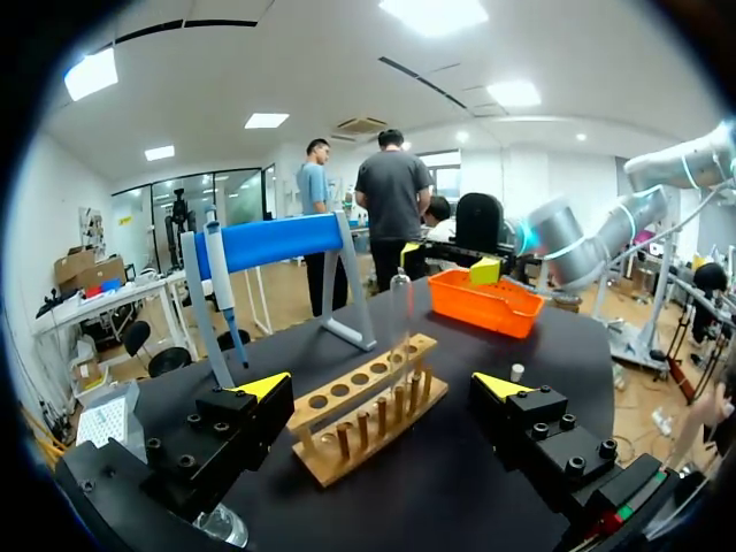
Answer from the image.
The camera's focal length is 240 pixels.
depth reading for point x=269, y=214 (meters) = 5.44
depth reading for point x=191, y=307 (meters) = 2.62
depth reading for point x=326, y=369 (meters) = 0.42
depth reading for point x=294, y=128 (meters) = 3.40
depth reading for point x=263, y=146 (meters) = 4.06
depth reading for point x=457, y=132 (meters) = 3.72
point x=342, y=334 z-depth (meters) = 0.53
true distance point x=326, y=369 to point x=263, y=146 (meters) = 5.32
